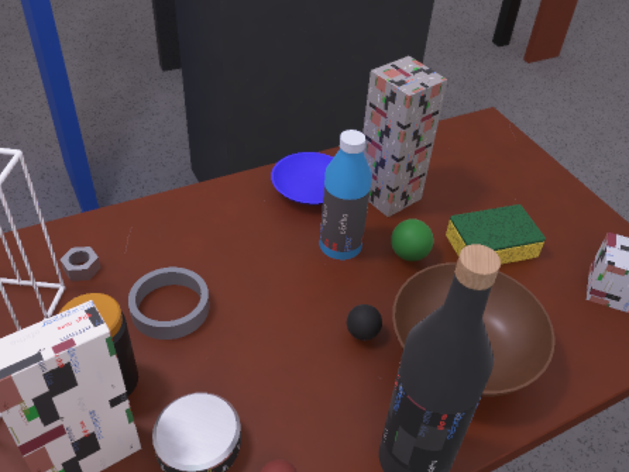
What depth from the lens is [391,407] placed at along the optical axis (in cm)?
60.9

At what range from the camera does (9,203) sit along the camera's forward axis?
227.8 cm

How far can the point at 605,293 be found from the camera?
82.5cm

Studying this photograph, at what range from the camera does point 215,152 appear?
2074 millimetres

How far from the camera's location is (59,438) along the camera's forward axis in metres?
0.586

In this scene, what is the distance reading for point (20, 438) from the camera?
21.86 inches

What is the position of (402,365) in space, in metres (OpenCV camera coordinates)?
(0.076, 0.111, 0.559)

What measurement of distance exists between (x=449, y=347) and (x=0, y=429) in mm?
470

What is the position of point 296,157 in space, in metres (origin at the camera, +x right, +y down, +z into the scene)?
(-0.026, -0.121, 0.994)

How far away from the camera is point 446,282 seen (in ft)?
2.658

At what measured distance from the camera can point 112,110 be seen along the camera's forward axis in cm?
269.8

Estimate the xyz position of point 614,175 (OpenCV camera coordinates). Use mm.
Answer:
(1219, -246, 2578)

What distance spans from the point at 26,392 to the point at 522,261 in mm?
635

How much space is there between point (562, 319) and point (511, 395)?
145mm

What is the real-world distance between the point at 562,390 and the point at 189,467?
422 millimetres

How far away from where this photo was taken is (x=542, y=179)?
1.021m
